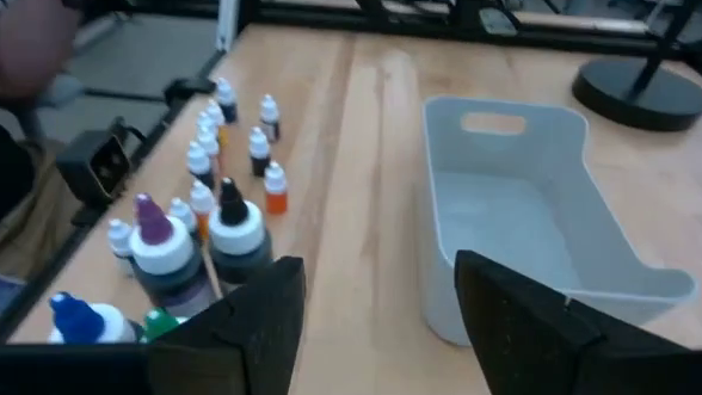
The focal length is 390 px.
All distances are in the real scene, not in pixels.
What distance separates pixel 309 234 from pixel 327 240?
0.053ft

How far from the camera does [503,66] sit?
1.923ft

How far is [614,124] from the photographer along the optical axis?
1.583 feet

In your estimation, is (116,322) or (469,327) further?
(116,322)

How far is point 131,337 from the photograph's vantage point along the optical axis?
6.32 inches

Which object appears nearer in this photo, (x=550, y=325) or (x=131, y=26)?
(x=550, y=325)

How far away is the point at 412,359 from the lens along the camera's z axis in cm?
25.1

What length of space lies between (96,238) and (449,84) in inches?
17.73

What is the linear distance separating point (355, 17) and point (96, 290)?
559 millimetres

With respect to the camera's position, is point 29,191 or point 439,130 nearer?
point 439,130

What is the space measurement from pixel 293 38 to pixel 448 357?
1.755 feet

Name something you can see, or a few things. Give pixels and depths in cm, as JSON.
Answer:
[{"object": "tray", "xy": [522, 221], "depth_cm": 34.6}, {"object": "person", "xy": [10, 54], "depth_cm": 60.0}]

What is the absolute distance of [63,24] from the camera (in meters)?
0.610

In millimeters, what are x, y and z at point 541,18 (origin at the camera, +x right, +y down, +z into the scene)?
(357, -336, 730)

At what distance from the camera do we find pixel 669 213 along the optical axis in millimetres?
369

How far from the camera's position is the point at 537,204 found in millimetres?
362

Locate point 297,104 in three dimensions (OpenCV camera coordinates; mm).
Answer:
(-65, -113, 473)

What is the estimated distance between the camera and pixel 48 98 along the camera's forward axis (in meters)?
0.685
